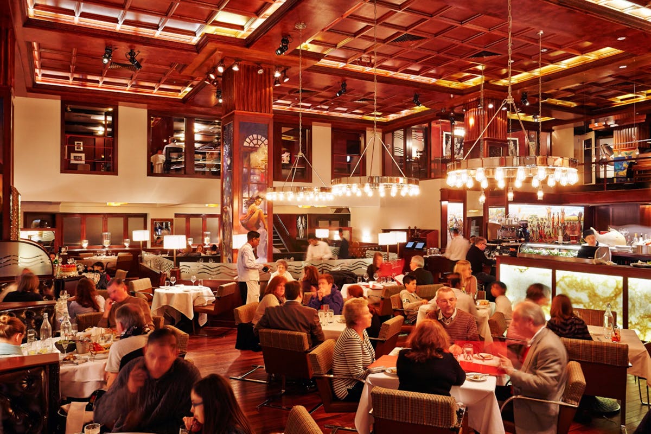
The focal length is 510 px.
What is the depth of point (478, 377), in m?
3.707
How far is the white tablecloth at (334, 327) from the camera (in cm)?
556.2
